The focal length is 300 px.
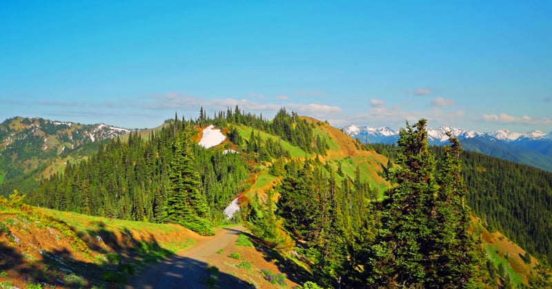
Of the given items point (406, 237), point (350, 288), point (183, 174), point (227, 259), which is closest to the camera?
point (406, 237)

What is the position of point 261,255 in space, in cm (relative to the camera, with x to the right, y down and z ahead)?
(-179, 1338, 3606)

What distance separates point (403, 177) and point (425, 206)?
2.67 metres

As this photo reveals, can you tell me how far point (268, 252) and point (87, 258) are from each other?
24725mm

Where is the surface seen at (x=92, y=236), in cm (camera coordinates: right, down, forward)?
(-1349, 681, 2205)

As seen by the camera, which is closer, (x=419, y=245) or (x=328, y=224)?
(x=419, y=245)

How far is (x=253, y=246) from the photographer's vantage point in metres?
38.5

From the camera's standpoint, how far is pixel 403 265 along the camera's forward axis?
2198cm

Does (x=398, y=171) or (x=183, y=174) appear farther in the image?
(x=183, y=174)

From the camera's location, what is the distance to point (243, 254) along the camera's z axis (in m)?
33.0

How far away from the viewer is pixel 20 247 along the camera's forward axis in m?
13.7

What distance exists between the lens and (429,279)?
21.8 m

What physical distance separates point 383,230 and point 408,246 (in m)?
2.03

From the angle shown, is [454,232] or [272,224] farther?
[272,224]

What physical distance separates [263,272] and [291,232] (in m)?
34.2

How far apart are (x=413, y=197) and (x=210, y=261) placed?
17.8 meters

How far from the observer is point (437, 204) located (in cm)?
2309

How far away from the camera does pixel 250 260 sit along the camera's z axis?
104ft

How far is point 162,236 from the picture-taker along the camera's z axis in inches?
1302

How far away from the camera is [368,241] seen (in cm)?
3703

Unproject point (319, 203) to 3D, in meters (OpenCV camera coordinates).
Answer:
(7.46, 10.10, 50.94)

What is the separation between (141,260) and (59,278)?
409 inches

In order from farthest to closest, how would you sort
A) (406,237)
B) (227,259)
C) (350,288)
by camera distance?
(350,288), (227,259), (406,237)
